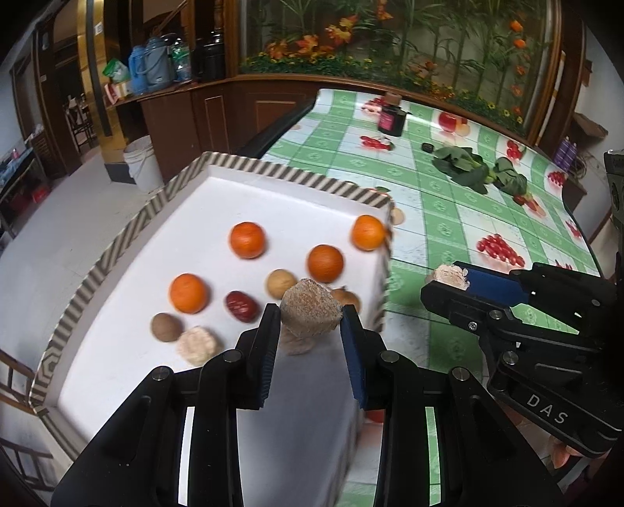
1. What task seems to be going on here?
picking up or placing small food items
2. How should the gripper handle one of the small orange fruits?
Close the jaws gently around its sides so the soft fruit is not squashed, then lift it straight up.
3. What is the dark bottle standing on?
The dark bottle is standing on the table with the green and white patterned covering.
4. Range to the red date at (241, 306) (centimetres)?
Somewhere near 16.3 cm.
5. Is the spot at (310, 308) or is the white tray at (296, 181) the farther one from the camera?
My answer is the white tray.
